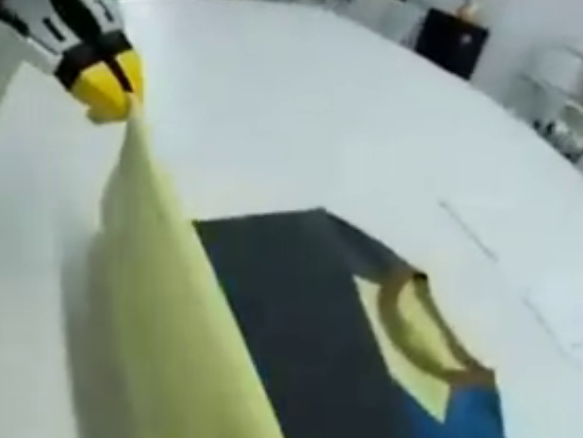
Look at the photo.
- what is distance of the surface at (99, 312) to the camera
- About 1.0 ft
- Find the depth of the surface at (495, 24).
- About 8.2 ft
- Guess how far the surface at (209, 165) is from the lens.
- About 1.7 ft
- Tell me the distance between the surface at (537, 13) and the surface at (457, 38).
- About 2.0 ft
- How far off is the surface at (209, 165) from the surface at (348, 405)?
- About 1.1 ft
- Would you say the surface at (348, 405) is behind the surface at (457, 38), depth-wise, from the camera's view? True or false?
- False
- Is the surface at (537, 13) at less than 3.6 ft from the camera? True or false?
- False
